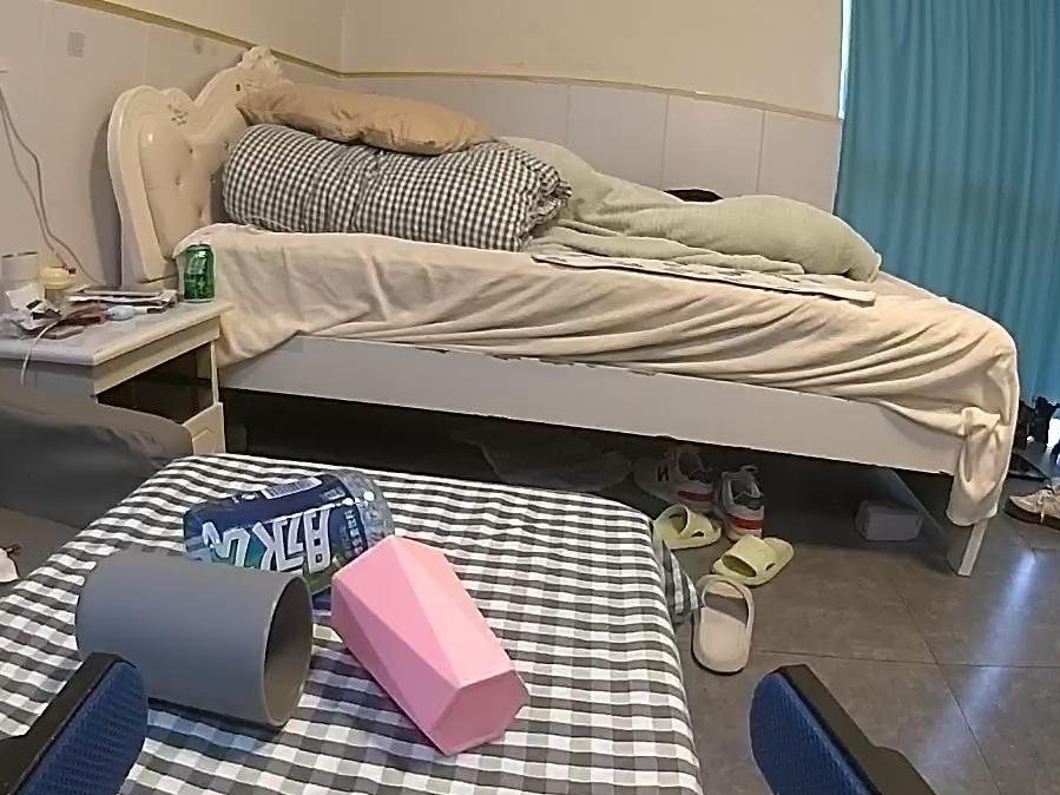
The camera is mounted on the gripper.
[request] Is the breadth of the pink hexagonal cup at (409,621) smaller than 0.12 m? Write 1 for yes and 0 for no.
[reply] 1
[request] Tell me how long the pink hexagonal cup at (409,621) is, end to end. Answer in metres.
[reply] 0.105
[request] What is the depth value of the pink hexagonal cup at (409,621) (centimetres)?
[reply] 31.7
